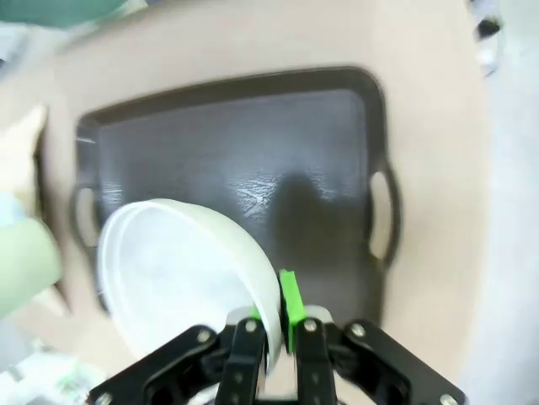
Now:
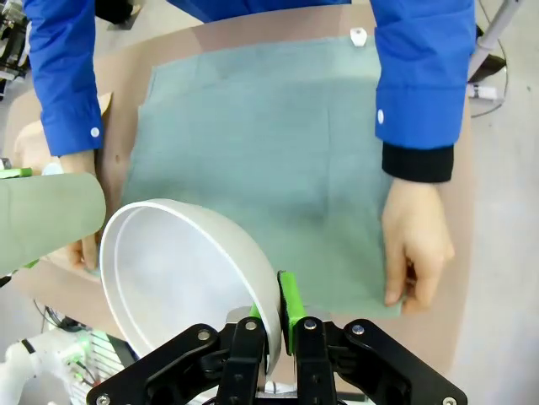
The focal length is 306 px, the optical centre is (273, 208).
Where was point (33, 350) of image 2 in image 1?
[20, 377]
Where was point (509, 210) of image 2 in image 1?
[508, 183]
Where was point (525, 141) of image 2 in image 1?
[523, 108]
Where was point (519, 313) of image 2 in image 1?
[520, 289]
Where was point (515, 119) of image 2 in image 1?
[513, 85]
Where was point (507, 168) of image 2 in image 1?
[506, 138]
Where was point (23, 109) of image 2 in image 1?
out of view
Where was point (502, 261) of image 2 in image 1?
[502, 236]
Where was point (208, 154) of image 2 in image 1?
[152, 174]
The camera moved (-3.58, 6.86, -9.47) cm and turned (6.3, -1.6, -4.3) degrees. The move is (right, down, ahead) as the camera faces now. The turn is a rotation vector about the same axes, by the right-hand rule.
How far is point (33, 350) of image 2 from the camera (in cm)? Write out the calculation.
Same point in image 1: (20, 377)
Lens distortion: too large to triangulate
Estimated depth ≈ 60.2 cm
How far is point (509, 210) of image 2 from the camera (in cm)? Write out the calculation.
Same point in image 1: (508, 183)
Lens distortion: too large to triangulate
Estimated depth ≈ 105.4 cm
